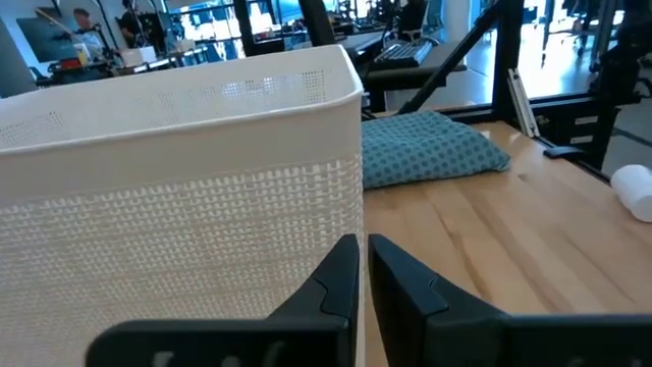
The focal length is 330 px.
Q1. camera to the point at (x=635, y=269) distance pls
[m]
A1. About 0.307 m

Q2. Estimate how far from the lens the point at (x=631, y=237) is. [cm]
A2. About 34.3 cm

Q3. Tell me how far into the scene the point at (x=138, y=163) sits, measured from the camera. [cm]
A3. About 13.6 cm

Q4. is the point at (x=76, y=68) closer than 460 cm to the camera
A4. Yes

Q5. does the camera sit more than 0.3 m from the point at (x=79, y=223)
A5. No

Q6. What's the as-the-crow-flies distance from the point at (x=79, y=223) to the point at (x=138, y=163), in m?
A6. About 0.049 m

